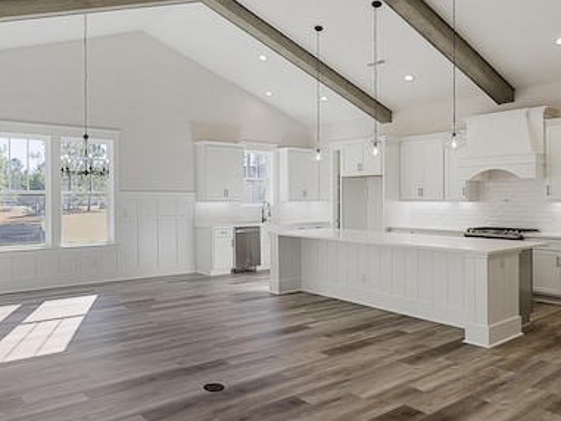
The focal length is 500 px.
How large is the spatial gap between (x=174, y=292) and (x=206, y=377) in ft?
10.9

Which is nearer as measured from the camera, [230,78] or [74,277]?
[74,277]

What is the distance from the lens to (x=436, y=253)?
18.0 ft

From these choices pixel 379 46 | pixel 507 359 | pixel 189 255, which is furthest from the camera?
pixel 189 255

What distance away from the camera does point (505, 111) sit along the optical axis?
24.3 feet

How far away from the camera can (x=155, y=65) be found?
26.7 ft

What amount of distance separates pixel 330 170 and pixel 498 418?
715 cm

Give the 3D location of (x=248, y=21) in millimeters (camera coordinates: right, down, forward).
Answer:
(-475, -2692, 7001)

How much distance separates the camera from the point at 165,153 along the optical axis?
8.27 metres

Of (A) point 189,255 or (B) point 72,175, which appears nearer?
(B) point 72,175

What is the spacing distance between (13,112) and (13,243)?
1880 millimetres

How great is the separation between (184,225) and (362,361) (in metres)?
5.07

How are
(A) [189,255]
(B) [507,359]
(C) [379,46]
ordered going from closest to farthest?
(B) [507,359] → (C) [379,46] → (A) [189,255]

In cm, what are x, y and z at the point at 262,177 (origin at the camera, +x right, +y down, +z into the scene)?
(-38, -66, 988)

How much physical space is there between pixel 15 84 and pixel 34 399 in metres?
5.05

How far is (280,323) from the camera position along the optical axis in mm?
5270

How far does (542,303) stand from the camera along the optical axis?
674cm

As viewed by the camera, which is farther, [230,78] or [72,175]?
[230,78]

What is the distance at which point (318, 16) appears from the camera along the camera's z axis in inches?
264

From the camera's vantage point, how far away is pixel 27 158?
22.7ft

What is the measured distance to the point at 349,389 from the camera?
3567mm

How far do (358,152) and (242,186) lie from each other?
219 cm

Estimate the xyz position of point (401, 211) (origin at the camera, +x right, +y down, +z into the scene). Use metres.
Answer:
(2.06, 0.01, 8.95)
